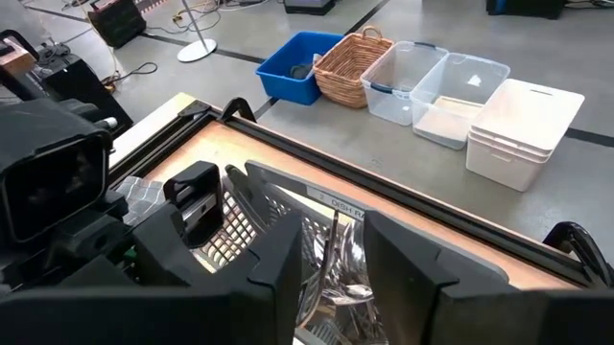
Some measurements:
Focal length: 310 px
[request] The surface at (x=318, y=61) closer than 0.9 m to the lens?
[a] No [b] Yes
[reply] [a]
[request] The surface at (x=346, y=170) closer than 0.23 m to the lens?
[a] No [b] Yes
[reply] [a]
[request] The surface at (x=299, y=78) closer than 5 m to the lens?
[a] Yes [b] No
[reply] [a]
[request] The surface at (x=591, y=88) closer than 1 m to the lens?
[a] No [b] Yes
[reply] [a]
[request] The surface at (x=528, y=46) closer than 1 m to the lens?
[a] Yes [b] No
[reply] [b]
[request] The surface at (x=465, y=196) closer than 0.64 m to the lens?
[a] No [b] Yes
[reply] [a]
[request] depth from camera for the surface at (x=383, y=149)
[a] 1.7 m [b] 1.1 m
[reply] [a]
